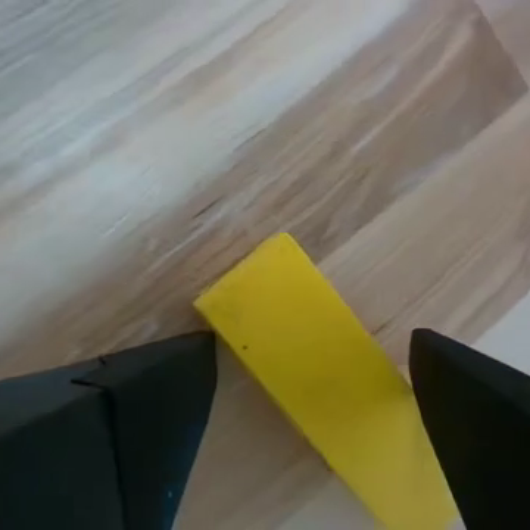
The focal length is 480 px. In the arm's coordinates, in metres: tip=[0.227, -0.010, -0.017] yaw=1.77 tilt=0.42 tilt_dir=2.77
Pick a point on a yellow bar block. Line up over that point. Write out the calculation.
Yellow bar block: at (287, 324)
Spot straight below the gripper: (304, 353)
Offset right in the picture ≈ -0.007 m
Offset up in the picture ≈ 0.007 m
Picture right, in the arm's axes = (cos(yaw), sin(yaw)) = (cos(1.77), sin(1.77)) = (-0.198, 0.980)
Picture up, in the arm's axes = (-sin(yaw), cos(yaw)) = (-0.980, -0.198)
Move = offset right × picture right + offset up × picture up = -0.007 × (-0.198, 0.980) + 0.007 × (-0.980, -0.198) = (-0.005, -0.008) m
Target = tip + move = (0.227, -0.010) + (-0.005, -0.008) = (0.222, -0.018) m
Length of the move = √((-0.005)² + (-0.008)²) = 0.009 m
Lined up already (within 0.02 m)? 0.009 < 0.02, so yes
